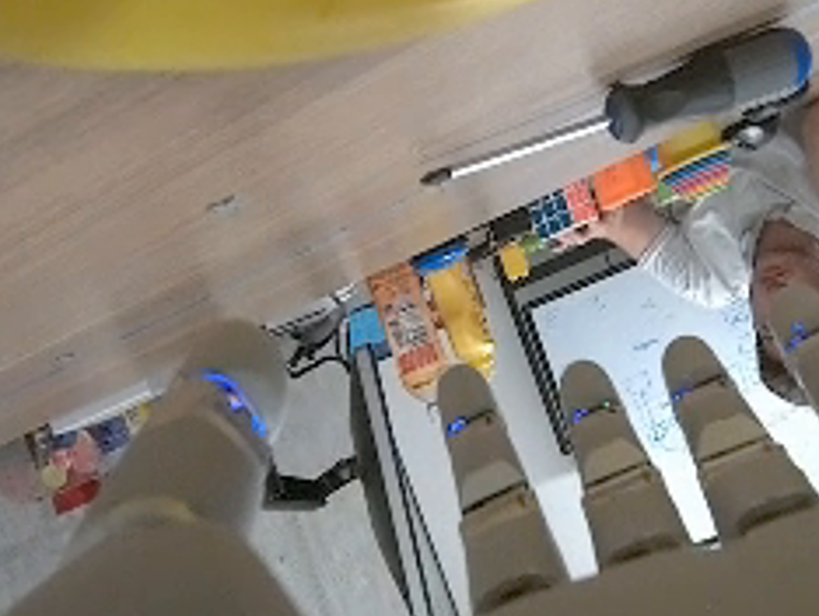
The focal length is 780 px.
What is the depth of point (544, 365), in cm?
223.1
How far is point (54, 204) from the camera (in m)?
0.241
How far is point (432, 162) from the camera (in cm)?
39.6
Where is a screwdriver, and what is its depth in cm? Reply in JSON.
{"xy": [743, 71], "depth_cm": 39.4}
